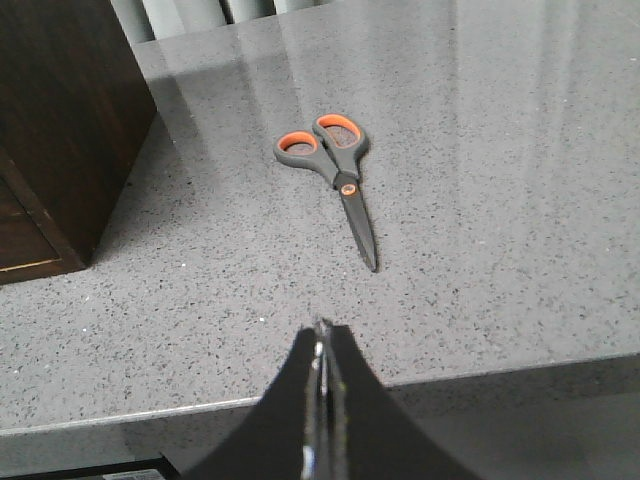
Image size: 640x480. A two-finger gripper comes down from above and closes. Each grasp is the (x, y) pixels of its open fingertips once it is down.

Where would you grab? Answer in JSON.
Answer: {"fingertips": [[319, 193], [373, 169]]}

